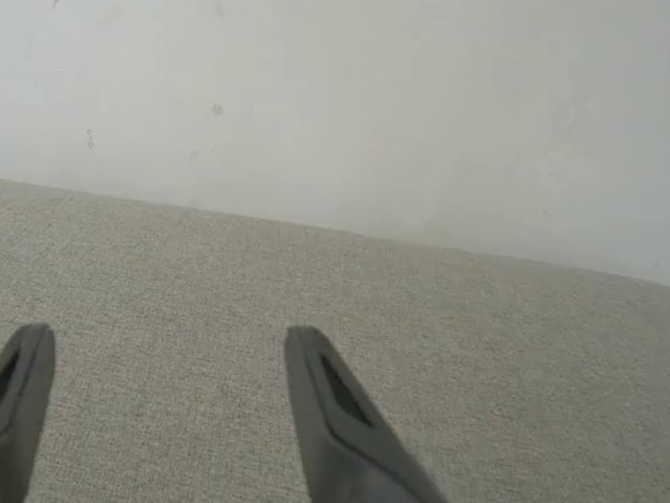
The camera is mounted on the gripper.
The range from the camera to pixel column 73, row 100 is 0.556 metres.
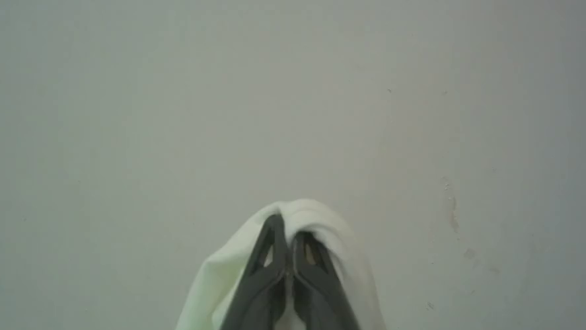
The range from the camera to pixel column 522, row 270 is 0.457 metres.
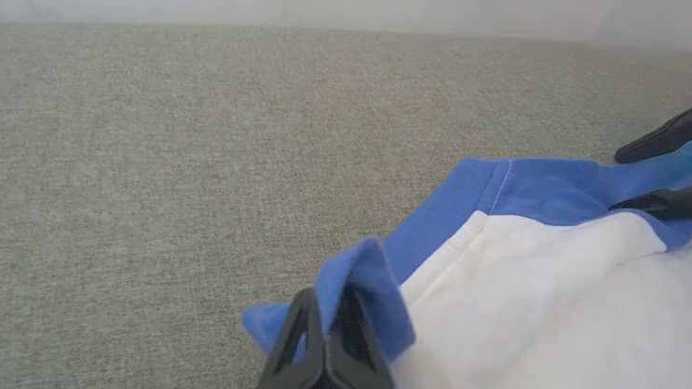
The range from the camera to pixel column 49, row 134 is 0.220 metres.
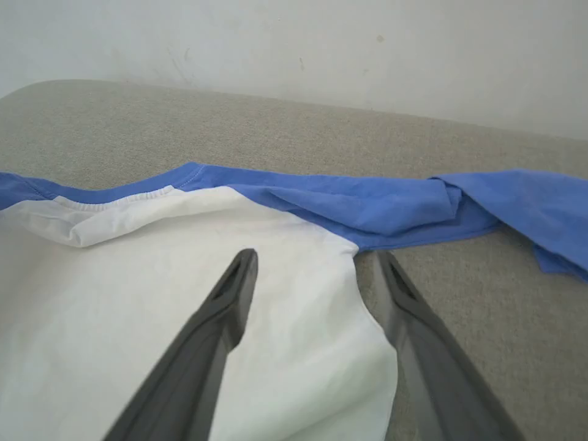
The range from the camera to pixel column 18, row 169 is 0.364 metres.
